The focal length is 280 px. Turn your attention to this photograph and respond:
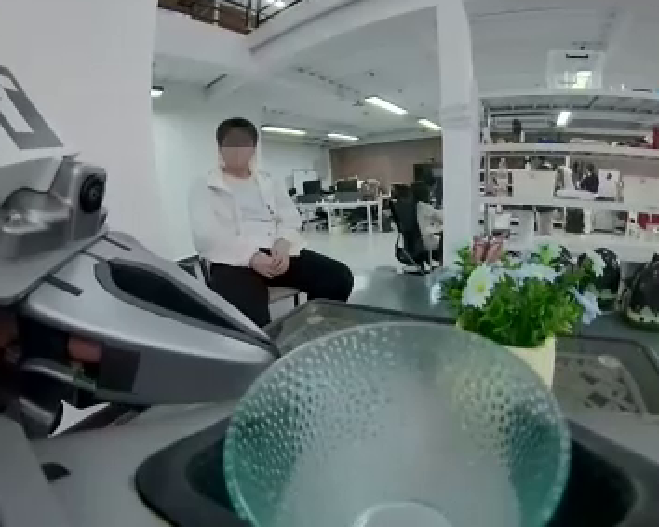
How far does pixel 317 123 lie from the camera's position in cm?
605.4

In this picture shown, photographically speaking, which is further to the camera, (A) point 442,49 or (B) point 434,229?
(B) point 434,229

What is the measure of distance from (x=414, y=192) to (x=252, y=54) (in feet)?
8.734

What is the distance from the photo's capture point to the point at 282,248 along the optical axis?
1.240m

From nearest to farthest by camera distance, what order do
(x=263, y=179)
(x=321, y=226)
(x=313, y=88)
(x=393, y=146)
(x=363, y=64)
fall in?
(x=263, y=179), (x=363, y=64), (x=313, y=88), (x=393, y=146), (x=321, y=226)

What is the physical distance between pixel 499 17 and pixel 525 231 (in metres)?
2.208

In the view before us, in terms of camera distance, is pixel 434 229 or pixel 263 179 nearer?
pixel 263 179

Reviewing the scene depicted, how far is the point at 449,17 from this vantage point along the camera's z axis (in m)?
1.666

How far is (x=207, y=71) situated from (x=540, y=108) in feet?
13.642

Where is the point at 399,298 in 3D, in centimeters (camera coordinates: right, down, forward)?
(53.1, 27.4, 210.8)

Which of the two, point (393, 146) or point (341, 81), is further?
point (393, 146)

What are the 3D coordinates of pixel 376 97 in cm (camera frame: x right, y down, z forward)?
(66.5, -267.2, 413.0)

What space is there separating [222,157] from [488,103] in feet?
6.824

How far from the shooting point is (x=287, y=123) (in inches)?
230.30

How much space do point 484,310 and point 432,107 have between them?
6100 mm

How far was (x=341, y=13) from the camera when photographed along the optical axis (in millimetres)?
2221

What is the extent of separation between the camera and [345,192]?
247.77 inches

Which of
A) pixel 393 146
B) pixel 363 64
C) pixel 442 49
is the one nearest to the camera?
pixel 442 49

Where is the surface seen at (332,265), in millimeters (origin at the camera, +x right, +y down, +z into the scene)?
(11, 8, 1234)

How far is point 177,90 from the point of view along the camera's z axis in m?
3.796

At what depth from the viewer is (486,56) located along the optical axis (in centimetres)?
277.0

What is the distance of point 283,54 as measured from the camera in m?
2.810

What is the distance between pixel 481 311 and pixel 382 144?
670.4cm
